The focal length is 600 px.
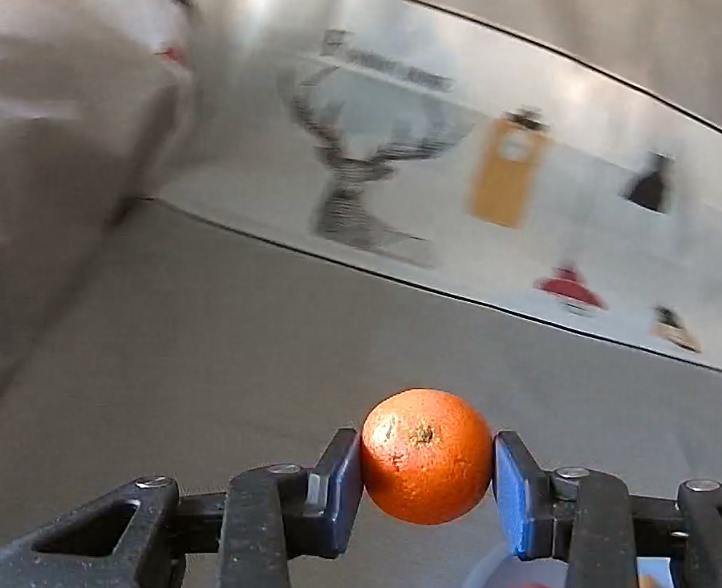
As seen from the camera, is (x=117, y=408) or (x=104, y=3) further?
(x=104, y=3)

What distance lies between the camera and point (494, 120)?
0.58m

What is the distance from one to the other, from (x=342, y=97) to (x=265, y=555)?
55.0cm

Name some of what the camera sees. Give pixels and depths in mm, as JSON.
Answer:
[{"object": "bowl", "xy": [488, 577], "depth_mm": 281}, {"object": "long pillow", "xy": [529, 151], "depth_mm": 594}, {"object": "orange", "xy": [426, 456], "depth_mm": 131}]

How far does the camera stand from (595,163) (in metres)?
0.60

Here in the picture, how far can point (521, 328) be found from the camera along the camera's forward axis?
53.0 cm

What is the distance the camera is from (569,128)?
58.4 cm

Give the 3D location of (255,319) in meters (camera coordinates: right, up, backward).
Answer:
(-0.077, -0.018, -0.430)

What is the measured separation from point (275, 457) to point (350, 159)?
34.4cm

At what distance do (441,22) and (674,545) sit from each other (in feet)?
1.83

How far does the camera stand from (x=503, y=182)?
0.60m

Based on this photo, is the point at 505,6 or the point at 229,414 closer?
the point at 229,414

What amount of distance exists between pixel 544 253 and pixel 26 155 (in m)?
0.51

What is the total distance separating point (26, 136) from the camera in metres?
0.27

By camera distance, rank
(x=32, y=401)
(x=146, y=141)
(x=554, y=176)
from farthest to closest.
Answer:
(x=554, y=176)
(x=146, y=141)
(x=32, y=401)

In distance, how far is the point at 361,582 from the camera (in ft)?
0.95

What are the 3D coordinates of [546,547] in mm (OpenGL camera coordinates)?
(33, -46, -98)

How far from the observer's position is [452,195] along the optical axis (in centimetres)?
60.7
